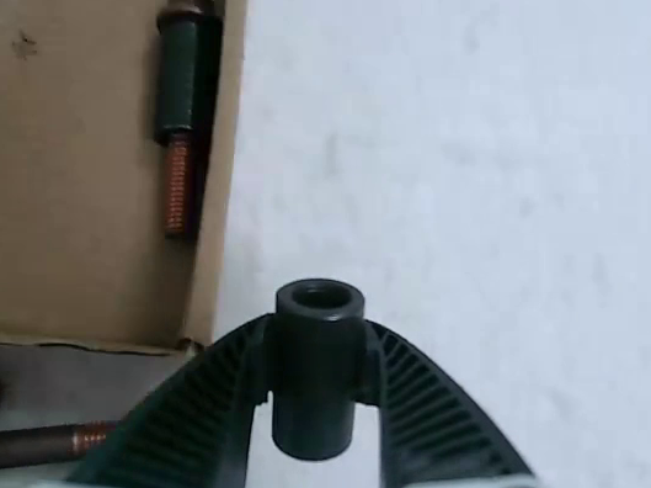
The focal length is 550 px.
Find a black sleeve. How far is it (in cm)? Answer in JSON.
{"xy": [316, 370], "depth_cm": 12.1}
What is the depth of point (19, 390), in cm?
15.9
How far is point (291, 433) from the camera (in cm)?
12.8
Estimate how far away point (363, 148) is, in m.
0.193
